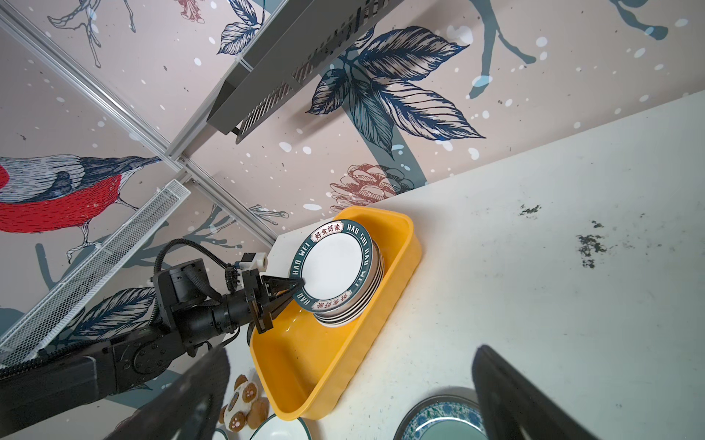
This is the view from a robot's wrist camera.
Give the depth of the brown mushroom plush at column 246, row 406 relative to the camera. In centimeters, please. 45.8 centimetres
